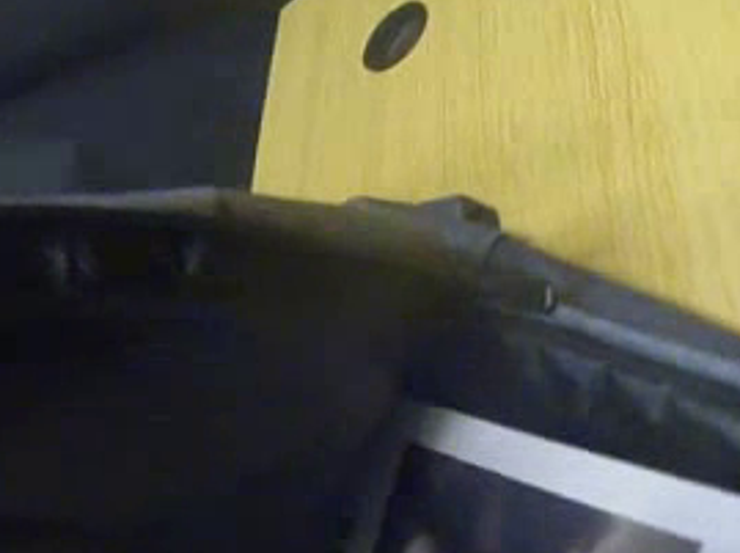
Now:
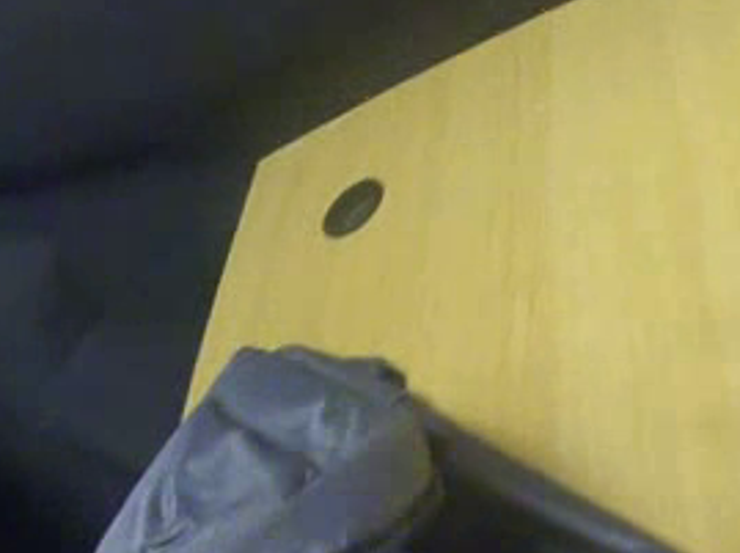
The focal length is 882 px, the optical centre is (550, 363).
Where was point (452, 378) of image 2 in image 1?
[549, 207]
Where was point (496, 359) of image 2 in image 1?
[599, 180]
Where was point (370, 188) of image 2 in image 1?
[410, 12]
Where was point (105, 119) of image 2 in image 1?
out of view
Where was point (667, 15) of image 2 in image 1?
out of view
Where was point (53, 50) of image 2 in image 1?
out of view
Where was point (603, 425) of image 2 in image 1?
out of view
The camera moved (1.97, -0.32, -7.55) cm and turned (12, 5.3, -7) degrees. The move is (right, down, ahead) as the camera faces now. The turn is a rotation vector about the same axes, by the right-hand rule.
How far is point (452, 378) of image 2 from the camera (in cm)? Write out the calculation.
Same point in image 1: (549, 207)
Lens distortion: too large to triangulate
Estimated depth ≈ 46.4 cm
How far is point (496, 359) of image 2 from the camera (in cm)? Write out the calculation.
Same point in image 1: (599, 180)
Lens distortion: too large to triangulate
Estimated depth ≈ 45.5 cm
